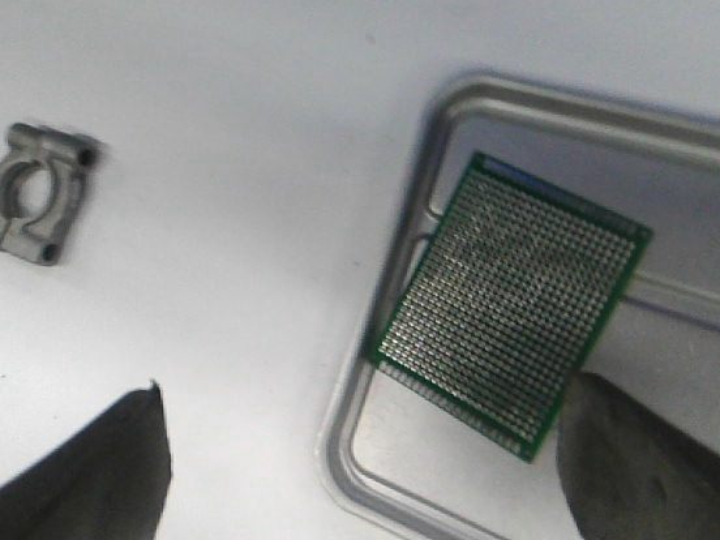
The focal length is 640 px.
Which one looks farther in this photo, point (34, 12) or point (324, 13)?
point (34, 12)

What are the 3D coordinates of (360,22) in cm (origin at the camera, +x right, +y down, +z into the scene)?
(0.0, -8.5, 21.8)

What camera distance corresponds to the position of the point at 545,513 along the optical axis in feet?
0.629

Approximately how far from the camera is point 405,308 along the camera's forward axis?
0.682ft

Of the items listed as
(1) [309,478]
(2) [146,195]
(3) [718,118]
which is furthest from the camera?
(2) [146,195]

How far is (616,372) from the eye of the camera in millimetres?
188

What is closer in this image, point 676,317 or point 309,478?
point 676,317

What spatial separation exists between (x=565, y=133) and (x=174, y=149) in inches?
5.47

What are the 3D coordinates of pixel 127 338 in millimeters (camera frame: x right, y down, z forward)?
(-87, 25, 239)

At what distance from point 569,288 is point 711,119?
0.203ft

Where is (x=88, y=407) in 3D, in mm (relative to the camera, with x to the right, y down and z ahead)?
(-102, 51, 242)

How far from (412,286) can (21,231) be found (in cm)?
15.6

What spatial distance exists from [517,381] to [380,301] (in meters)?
0.050

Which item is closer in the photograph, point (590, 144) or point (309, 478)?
point (590, 144)

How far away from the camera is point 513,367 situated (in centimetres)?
19.6

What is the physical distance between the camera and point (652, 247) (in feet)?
0.615

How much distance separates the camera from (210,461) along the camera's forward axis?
22.5 cm

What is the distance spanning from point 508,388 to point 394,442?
0.133ft

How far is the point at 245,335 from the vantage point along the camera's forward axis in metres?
0.225

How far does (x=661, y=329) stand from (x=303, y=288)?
4.42 inches

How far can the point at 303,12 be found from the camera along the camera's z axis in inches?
8.82

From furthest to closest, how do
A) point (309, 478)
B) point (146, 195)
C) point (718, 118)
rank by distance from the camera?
point (146, 195), point (309, 478), point (718, 118)

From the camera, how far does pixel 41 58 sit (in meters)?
0.257
